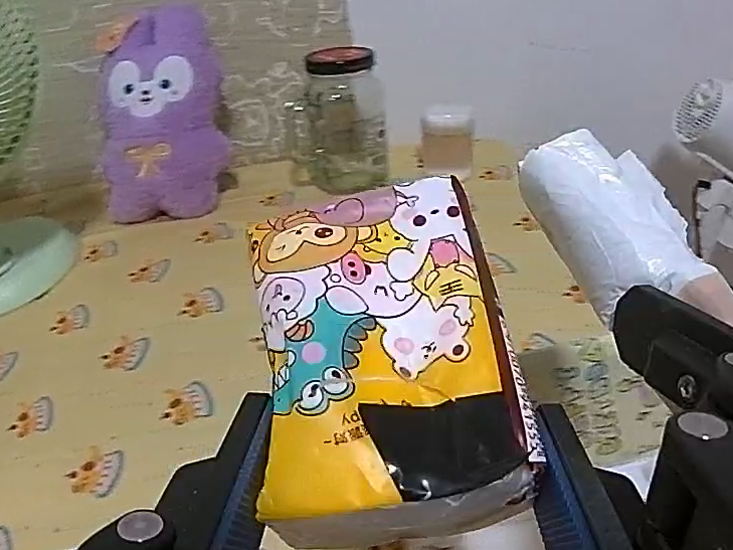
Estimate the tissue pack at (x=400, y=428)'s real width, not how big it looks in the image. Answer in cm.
4.3
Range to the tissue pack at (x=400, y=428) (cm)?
10.1
